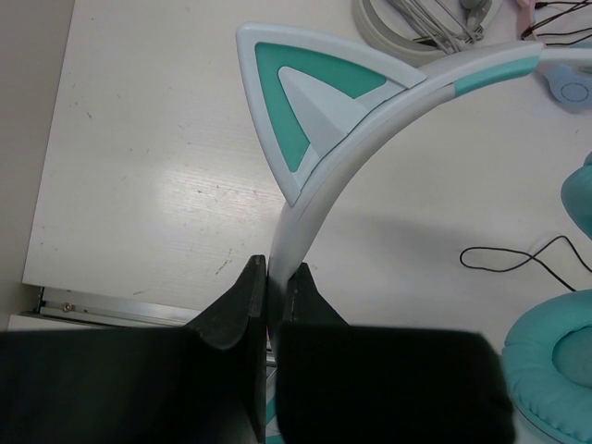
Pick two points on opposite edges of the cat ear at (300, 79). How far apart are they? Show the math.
Actual span ≈ 4.0 cm
Edge pixels: (247, 24), (349, 131)
Span in the image = √((349 - 247)² + (131 - 24)²) = 148 px
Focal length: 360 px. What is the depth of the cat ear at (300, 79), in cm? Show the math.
Distance from the camera = focal length × actual span / span in the image = 360 × 4.0 / 148 = 9.7 cm
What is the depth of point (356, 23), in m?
0.52
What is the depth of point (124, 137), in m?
0.49
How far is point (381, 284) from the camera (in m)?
0.51
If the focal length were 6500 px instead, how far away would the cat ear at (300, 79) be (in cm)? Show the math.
Distance from the camera = focal length × actual span / span in the image = 6500 × 4.0 / 148 = 175.7 cm
